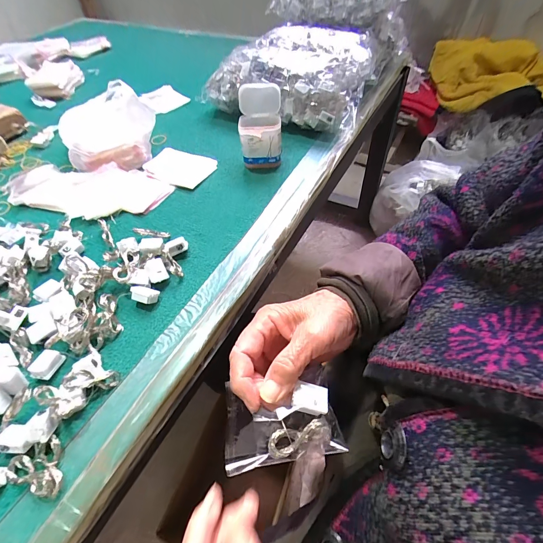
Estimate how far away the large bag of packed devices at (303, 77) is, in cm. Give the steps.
Endpoints: (208, 78), (362, 97)
Real size ≈ 30.6 cm
Size in pixels = √((362 - 208)² + (97 - 78)²) = 155 px
Focal length ≈ 310 px
Depth = focal length · real size / size in pixels = 310 · 30.6 / 155 = 61.2 cm
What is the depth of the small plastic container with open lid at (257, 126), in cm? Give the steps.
Endpoints: (260, 82), (260, 169)
Real size ≈ 13.9 cm
Size in pixels = 169 - 82 = 87 px
Depth = focal length · real size / size in pixels = 310 · 13.9 / 87 = 49.5 cm
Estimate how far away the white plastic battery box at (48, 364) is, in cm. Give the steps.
Endpoints: (57, 351), (33, 378)
Real size ≈ 3.6 cm
Size in pixels = √((57 - 33)² + (378 - 351)²) = 36 px
Depth = focal length · real size / size in pixels = 310 · 3.6 / 36 = 31.0 cm
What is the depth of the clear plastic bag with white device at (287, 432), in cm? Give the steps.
Endpoints: (225, 446), (347, 447)
Real size ≈ 9.2 cm
Size in pixels = √((347 - 225)² + (447 - 446)²) = 122 px
Depth = focal length · real size / size in pixels = 310 · 9.2 / 122 = 23.4 cm
